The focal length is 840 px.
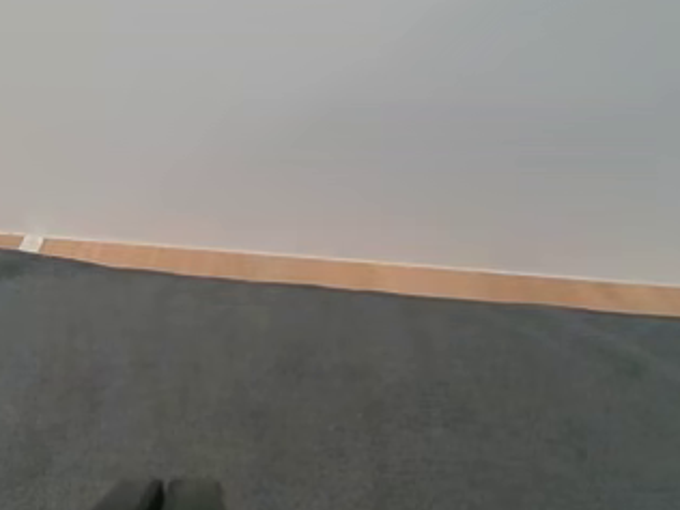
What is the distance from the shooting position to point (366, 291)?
0.460m

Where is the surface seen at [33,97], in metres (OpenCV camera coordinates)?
(-0.165, -0.084, 0.441)

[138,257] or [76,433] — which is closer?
[76,433]

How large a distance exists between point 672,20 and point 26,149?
0.342m

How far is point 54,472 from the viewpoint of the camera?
307 millimetres

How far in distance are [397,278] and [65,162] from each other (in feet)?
0.649

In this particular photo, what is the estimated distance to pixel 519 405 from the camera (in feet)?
1.252

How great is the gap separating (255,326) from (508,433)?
5.23 inches

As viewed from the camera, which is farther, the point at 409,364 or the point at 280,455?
the point at 409,364

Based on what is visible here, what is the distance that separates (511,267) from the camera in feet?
1.651

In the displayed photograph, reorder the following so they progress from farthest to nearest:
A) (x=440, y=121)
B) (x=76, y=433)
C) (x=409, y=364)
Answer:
(x=440, y=121) > (x=409, y=364) > (x=76, y=433)

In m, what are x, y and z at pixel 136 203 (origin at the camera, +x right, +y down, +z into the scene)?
(-0.117, -0.029, 0.474)

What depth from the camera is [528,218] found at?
0.488 meters

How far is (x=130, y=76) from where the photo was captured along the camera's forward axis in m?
0.438

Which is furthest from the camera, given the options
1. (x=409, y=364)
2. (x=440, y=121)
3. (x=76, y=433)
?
(x=440, y=121)

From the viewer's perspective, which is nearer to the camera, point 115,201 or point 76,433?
point 76,433

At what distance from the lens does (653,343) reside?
1.475 ft

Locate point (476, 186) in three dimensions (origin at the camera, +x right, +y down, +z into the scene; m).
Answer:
(0.074, -0.037, 0.477)

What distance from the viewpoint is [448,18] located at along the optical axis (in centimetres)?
43.2

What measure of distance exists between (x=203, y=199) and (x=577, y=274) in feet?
0.731

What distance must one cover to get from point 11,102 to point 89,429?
0.204 metres

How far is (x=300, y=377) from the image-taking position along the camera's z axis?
38.1cm

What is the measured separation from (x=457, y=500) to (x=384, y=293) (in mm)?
157
